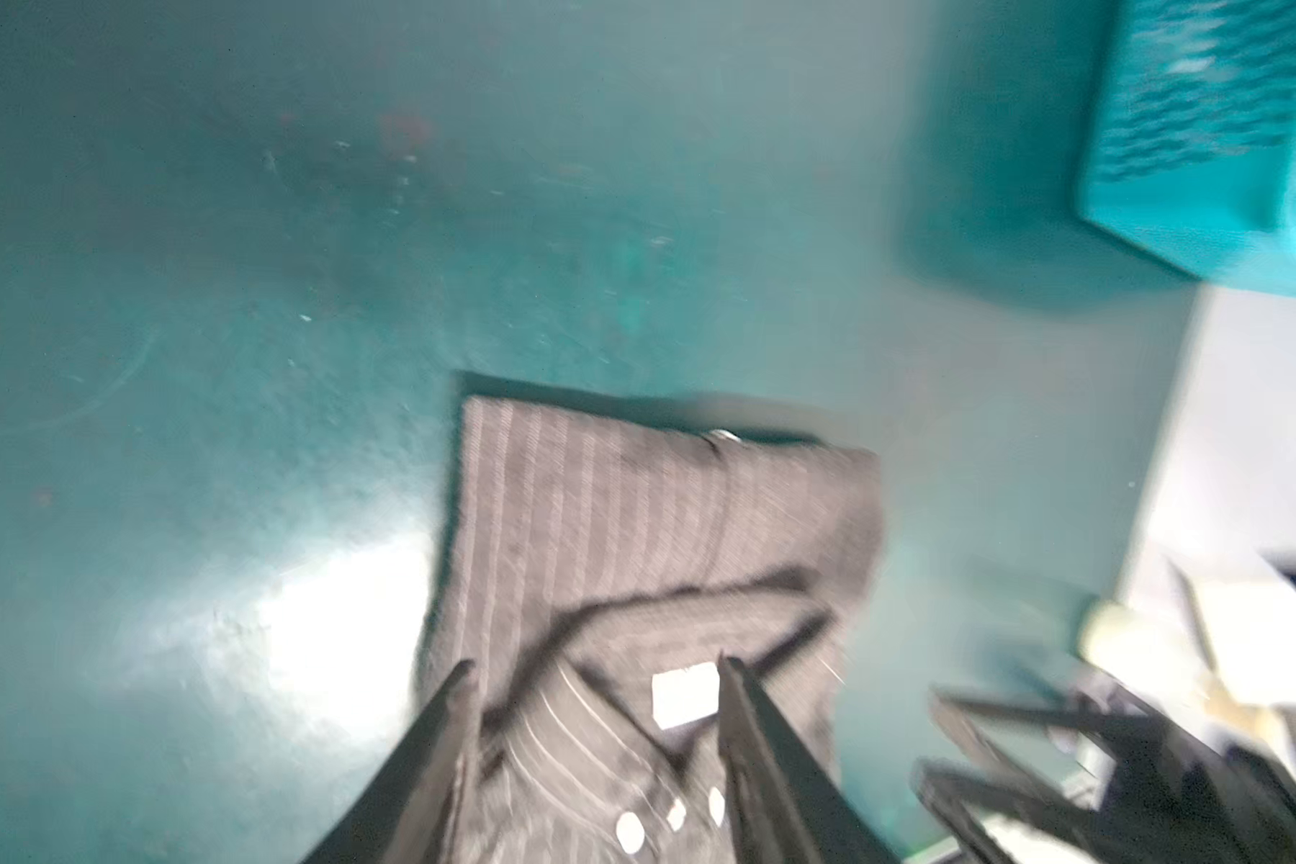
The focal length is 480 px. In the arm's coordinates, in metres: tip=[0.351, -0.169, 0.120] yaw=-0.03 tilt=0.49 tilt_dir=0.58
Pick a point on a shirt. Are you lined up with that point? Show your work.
Shirt: pixel (625, 508)
Where the gripper would land: (489, 522)
Offset right in the image ≈ 0.051 m
Offset up in the image ≈ 0.001 m
Image right, in the arm's axes = (cos(yaw), sin(yaw)) = (cos(-0.03), sin(-0.03)) = (1.000, -0.030)
Image up, in the arm's axes = (-sin(yaw), cos(yaw)) = (0.030, 1.000)
Move = offset right × image right + offset up × image up = 0.051 × (1.000, -0.030) + 0.001 × (0.030, 1.000) = (0.051, -0.001) m
New position = tip + move = (0.351, -0.169) + (0.051, -0.001) = (0.402, -0.170) m
Length of the move = √(0.051² + (-0.001)²) = 0.051 m
Lined up (within 0.02 m)? 0.051 ≥ 0.02, so no
